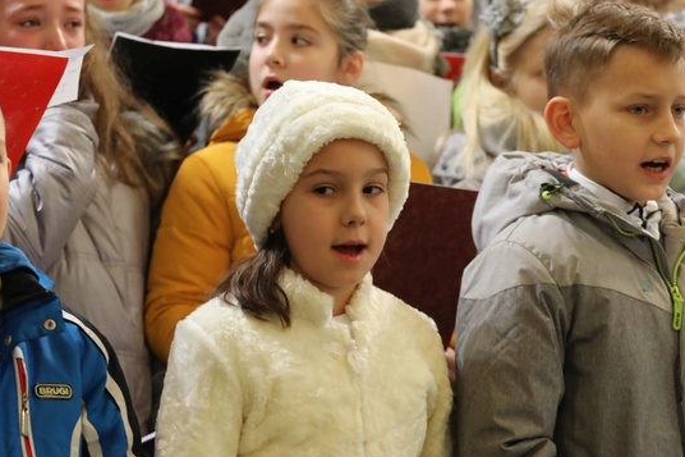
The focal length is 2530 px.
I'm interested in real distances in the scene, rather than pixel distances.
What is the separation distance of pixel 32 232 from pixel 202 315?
107 centimetres

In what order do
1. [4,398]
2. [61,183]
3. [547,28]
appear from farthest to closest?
[547,28] → [61,183] → [4,398]

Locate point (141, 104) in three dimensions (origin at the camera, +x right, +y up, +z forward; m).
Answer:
(-0.50, 0.31, 6.27)

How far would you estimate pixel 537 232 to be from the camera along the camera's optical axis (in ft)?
15.2

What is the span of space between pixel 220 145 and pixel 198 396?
1.89 m

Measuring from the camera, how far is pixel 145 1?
784 cm

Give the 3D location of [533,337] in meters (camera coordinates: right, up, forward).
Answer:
(0.33, -0.19, 4.44)

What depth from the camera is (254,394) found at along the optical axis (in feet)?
13.8

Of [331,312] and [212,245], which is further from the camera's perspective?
[212,245]

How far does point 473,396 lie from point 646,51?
0.78 metres

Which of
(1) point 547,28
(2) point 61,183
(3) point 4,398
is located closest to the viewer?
(3) point 4,398

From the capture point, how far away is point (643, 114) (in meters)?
4.78

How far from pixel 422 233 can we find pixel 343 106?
126 centimetres

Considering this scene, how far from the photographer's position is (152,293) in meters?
5.69

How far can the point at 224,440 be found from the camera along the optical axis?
13.6 feet

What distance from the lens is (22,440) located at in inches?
155

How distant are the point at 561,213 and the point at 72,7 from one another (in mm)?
1723

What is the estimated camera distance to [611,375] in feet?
14.7

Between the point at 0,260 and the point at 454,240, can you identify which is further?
the point at 454,240

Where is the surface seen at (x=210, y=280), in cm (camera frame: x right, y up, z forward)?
(-30, -12, 565)

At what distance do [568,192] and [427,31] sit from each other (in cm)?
335

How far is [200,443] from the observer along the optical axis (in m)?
4.12
